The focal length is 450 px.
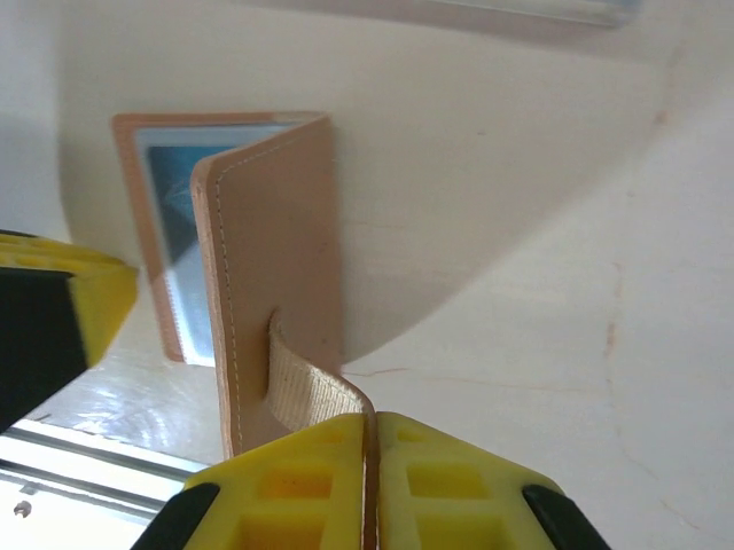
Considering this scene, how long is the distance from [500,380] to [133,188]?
6.39 inches

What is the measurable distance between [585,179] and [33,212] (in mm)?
214

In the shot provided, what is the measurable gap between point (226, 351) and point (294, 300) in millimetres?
34

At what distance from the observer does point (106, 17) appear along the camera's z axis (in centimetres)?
15.0

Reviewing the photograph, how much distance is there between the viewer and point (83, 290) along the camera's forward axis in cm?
15.1

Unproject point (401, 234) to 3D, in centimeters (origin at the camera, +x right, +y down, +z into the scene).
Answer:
(1.3, -1.5, 16.1)

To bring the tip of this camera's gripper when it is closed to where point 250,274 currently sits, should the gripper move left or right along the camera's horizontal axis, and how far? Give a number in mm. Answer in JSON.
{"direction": "left", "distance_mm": 30}

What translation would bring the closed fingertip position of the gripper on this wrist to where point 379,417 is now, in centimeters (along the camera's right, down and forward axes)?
(0.1, -0.6, -0.8)

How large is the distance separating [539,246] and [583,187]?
0.92 inches

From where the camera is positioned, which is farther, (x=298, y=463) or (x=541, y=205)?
(x=541, y=205)

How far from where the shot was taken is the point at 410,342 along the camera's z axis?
0.179m

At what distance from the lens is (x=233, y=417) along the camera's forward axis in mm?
115

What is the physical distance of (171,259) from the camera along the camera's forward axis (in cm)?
18.4

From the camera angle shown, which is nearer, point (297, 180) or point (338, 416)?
point (338, 416)

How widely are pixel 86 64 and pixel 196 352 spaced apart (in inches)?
4.72

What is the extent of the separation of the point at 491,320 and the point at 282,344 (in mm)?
87

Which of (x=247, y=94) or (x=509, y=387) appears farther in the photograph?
(x=509, y=387)

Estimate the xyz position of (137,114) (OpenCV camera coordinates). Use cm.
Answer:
(-8.2, -5.8, 16.1)

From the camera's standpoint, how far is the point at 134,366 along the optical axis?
0.701 feet

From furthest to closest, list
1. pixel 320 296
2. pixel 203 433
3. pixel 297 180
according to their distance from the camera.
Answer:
pixel 203 433
pixel 320 296
pixel 297 180

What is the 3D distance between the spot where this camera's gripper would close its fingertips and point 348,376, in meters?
0.098

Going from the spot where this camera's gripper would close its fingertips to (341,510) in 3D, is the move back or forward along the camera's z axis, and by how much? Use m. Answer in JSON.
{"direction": "back", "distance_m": 0.037}

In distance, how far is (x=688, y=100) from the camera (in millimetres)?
128

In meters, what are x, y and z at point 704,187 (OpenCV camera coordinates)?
(0.104, -0.027, 0.136)

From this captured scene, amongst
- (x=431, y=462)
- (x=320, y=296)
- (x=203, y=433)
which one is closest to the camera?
(x=431, y=462)

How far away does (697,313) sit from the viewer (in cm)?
15.2

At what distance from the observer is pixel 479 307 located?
167mm
